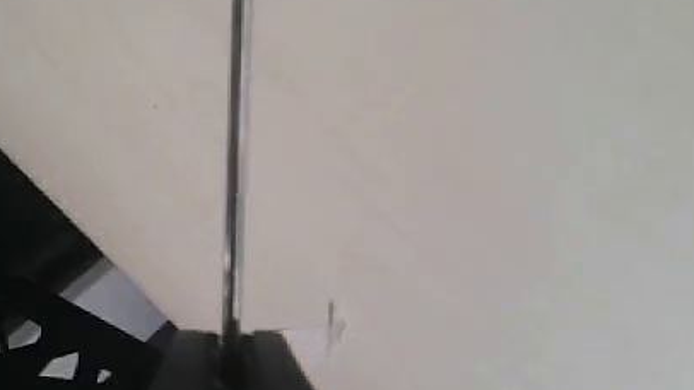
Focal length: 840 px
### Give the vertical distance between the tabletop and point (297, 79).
0.0cm.

